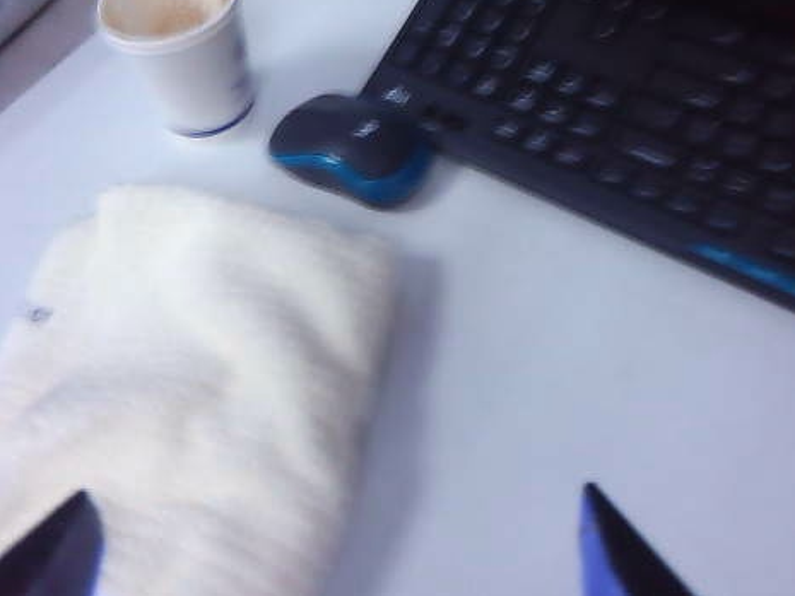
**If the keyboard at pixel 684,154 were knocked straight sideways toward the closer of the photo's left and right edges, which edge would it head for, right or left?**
right

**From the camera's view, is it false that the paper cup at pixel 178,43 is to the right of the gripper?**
yes

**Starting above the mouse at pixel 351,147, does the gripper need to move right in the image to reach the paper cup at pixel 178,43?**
no

